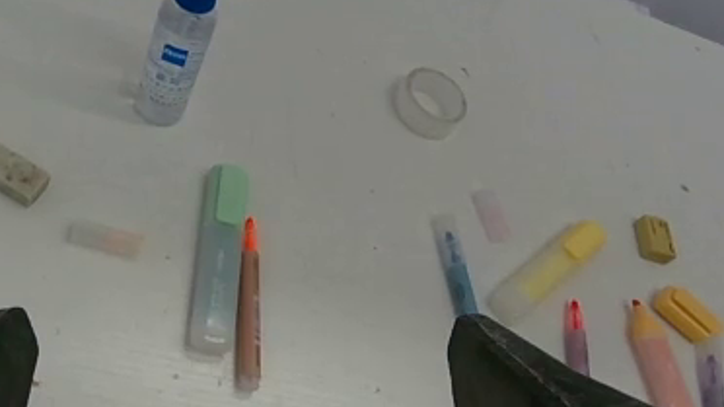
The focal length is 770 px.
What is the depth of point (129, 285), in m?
0.410
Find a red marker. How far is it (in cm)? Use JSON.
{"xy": [577, 337], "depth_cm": 48.8}
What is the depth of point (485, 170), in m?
0.549
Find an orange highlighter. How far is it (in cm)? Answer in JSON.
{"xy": [658, 367], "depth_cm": 49.3}
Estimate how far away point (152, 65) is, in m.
0.436
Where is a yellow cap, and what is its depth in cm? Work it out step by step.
Location: (680, 308)
Opposite edges: (661, 291), (710, 335)
Span in the image = √((710 - 661)² + (335 - 291)²) = 66 px
Real span ≈ 4.3 cm
Depth = focal length × real span / span in the image = 770 × 4.3 / 66 = 50.2 cm
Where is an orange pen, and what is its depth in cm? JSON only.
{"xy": [248, 295], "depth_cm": 42.1}
